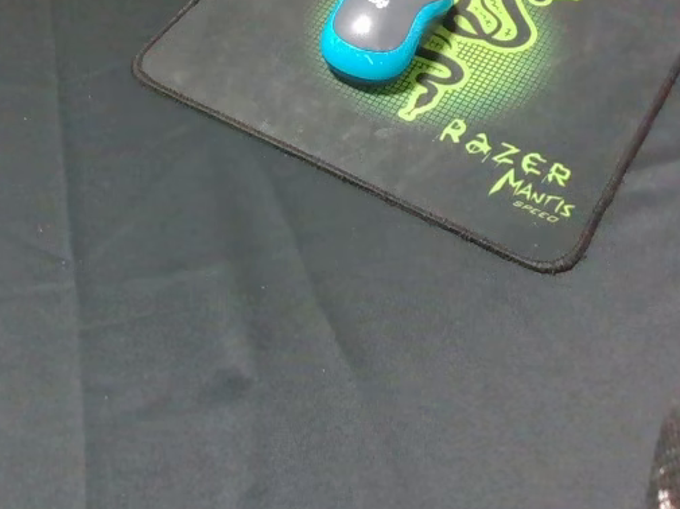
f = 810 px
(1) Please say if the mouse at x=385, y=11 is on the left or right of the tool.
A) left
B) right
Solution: B
